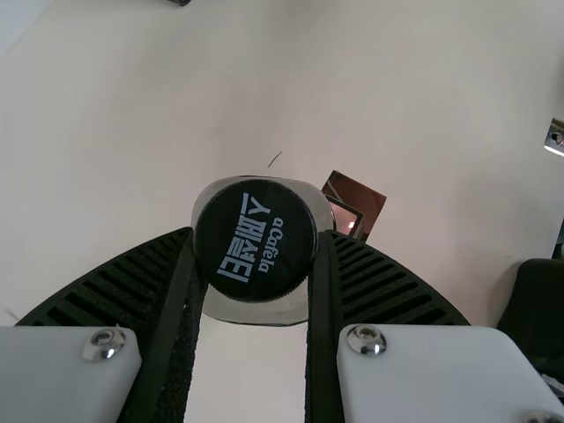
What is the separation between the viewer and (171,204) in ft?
1.088

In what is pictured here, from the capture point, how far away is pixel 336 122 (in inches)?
14.11

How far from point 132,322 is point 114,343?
0.013 metres

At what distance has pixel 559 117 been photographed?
366 mm

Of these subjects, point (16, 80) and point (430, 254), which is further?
point (16, 80)

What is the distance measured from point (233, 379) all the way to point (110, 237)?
0.171m

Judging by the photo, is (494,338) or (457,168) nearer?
(494,338)

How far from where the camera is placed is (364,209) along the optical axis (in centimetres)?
33.4

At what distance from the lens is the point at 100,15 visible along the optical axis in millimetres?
389

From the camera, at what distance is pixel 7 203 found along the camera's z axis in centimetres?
32.9

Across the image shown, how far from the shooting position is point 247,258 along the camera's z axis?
10.6 cm

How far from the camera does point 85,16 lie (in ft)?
1.274

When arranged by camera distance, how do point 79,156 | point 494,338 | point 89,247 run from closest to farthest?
point 494,338
point 89,247
point 79,156

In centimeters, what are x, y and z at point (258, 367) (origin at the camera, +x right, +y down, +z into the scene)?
(-2.0, 13.9, 29.5)

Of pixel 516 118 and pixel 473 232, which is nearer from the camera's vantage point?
pixel 473 232

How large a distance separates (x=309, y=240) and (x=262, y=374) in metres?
0.229

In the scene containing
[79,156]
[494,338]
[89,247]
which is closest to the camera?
[494,338]

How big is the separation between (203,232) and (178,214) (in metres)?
0.233

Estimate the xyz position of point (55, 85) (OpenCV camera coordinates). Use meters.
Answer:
(-0.242, -0.130, 0.364)

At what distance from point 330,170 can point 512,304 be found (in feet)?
0.679

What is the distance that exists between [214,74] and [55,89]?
0.555ft

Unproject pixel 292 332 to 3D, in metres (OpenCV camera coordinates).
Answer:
(0.009, 0.111, 0.302)

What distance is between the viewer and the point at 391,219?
0.332 meters
